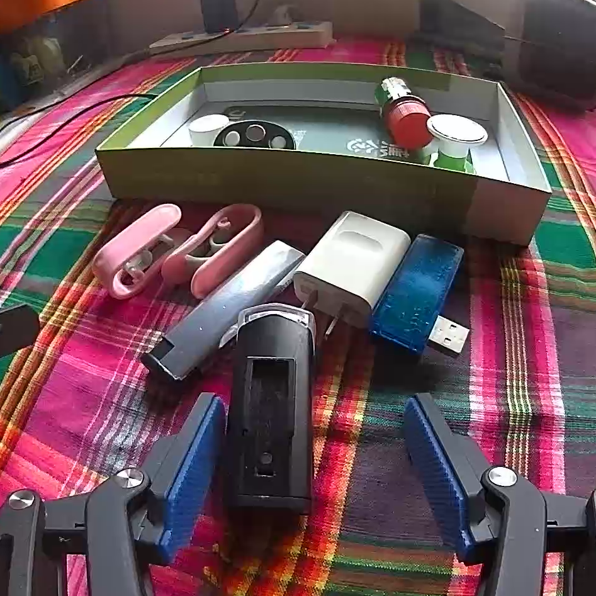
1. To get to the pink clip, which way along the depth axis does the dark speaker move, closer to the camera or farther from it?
closer
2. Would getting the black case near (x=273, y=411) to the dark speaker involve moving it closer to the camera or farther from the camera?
farther
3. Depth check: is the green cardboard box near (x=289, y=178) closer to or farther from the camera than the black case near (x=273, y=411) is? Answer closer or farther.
farther
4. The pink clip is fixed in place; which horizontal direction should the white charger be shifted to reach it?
left
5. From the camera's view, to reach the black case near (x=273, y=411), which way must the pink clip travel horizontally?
right
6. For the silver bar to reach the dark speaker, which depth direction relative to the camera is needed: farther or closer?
farther
